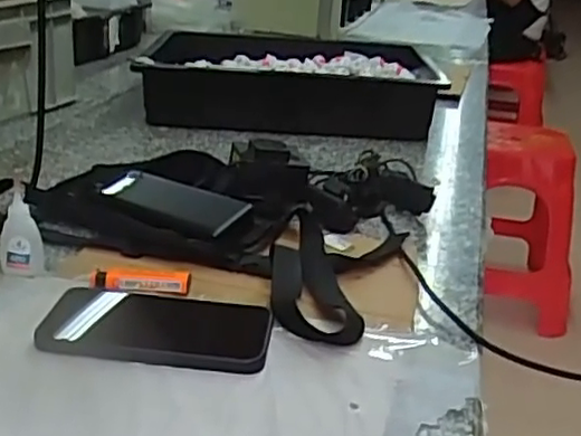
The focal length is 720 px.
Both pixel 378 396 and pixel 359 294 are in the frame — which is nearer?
pixel 378 396

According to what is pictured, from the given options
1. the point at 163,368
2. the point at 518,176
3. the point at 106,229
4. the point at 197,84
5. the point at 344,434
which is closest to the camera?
the point at 344,434

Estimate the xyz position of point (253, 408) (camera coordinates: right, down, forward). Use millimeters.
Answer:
(-24, 122, 467)

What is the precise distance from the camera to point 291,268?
61.2 centimetres

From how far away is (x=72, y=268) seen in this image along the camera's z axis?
2.103ft

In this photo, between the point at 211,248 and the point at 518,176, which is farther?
the point at 518,176

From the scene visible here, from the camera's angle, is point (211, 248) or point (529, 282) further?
point (529, 282)

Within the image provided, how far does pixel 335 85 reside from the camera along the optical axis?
3.339ft

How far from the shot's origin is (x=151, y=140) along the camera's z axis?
1001mm

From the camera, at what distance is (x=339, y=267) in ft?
2.131

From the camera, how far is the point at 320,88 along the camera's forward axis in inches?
40.06

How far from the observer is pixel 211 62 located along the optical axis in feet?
4.125

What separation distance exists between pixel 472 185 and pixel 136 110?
1.846 feet

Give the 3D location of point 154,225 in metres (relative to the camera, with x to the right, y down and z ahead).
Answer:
(-0.129, 0.007, 0.684)

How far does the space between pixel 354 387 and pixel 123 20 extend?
1209 millimetres

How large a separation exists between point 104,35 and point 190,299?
1.054 m

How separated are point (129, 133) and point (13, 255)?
0.449 m

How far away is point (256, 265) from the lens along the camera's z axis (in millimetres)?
640

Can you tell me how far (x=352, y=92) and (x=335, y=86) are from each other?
25mm

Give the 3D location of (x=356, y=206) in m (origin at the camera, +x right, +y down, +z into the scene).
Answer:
(0.071, -0.013, 0.769)

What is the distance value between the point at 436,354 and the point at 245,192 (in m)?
0.304

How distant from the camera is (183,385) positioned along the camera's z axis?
0.488m

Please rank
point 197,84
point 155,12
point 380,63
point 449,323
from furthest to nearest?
point 155,12
point 380,63
point 197,84
point 449,323
